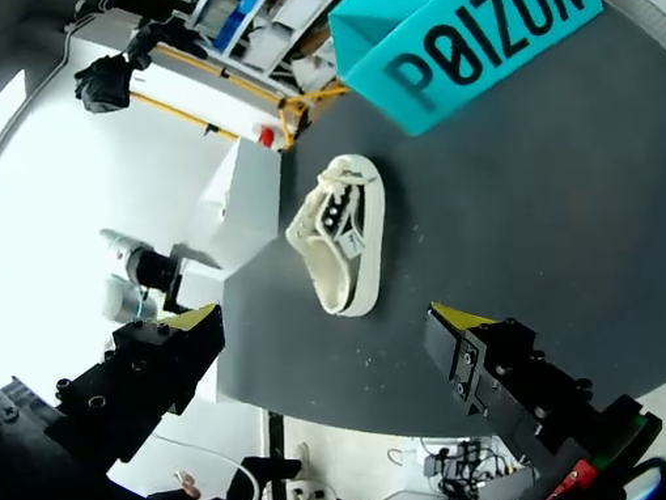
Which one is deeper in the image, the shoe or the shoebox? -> shoe
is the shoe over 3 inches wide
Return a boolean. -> True
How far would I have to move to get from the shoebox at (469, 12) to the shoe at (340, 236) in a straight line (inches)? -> 12.8
